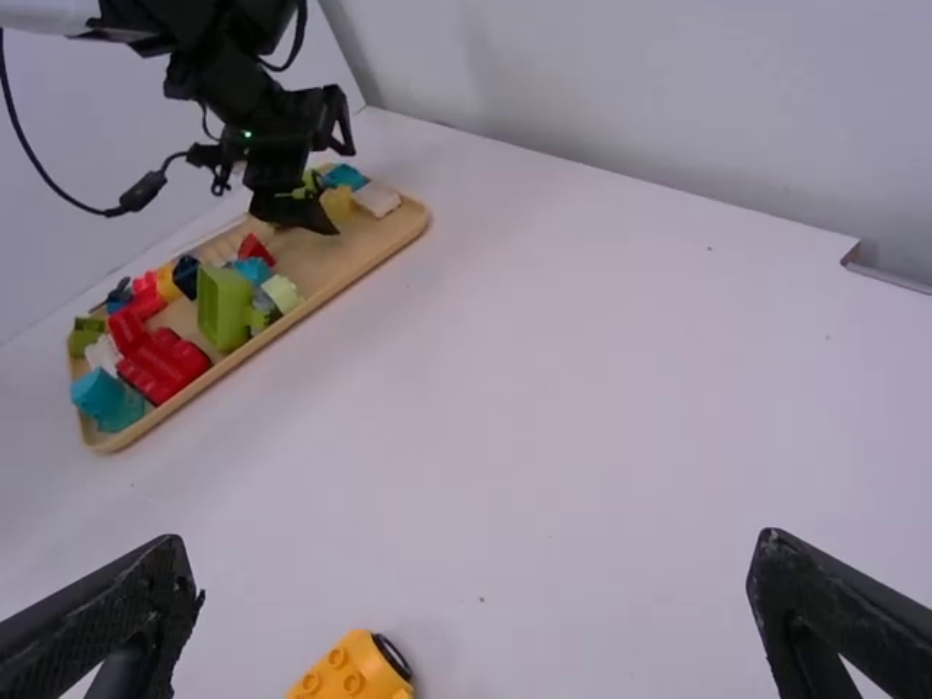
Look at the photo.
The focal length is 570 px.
Hand frame: the paler yellow block near (x=364, y=669)'s up/down offset from the tool axis? I need it in inches.
down by 6.8
Looking at this photo, what's the depth of the paler yellow block near (x=364, y=669)? I need it in inches.
10.3
left or right of the jaws: the paler yellow block near (x=364, y=669)
left
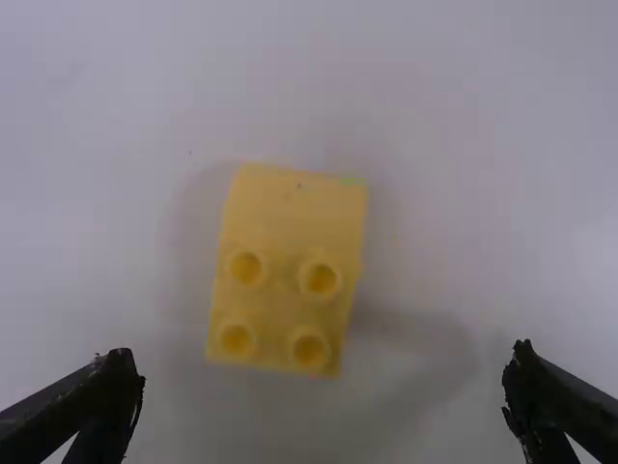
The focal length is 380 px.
Hand frame: the yellow studded block's up/down offset from the tool axis? I need it in inches.
up by 1.1
Looking at this photo, what's the depth of the yellow studded block? I need it in inches.
3.5
